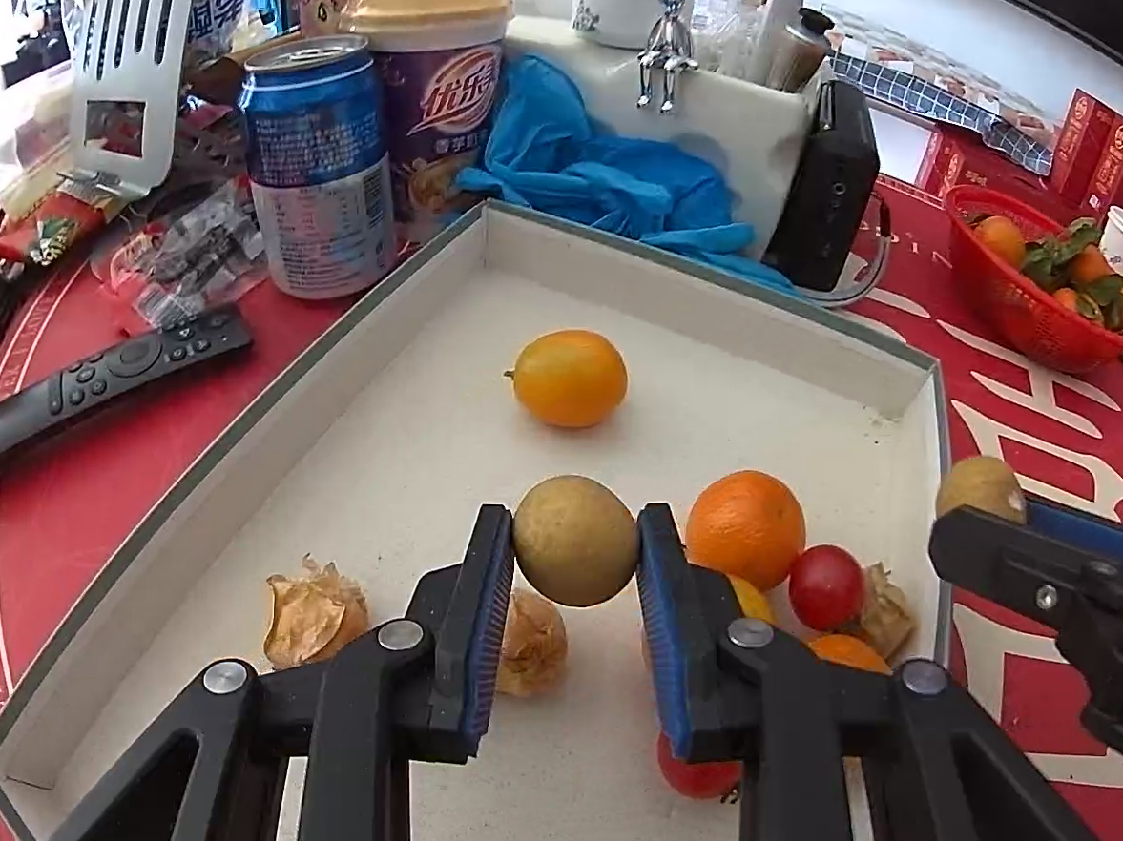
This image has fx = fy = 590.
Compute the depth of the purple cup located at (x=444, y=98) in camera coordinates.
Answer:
23.5 cm
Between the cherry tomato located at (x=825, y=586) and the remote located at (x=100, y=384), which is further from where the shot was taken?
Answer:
the remote
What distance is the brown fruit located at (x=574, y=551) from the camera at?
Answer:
10.5 cm
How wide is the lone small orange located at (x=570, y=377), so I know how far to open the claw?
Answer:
3.6 cm
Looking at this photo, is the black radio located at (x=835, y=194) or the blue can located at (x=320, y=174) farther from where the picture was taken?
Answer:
the black radio
